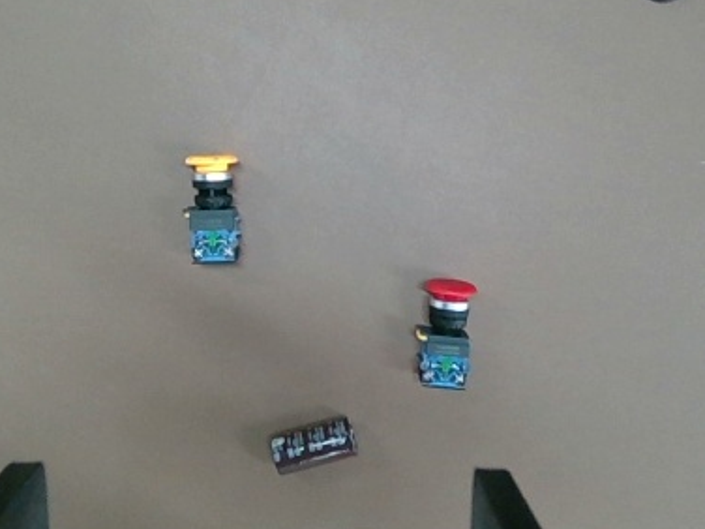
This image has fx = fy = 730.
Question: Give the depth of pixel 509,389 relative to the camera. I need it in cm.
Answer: 57.8 cm

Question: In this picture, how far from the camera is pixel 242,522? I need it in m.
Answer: 0.583 m

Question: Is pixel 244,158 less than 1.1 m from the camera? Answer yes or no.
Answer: yes

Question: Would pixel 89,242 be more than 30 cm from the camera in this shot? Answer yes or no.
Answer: yes

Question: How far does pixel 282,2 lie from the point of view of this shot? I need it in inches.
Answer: 21.2 in

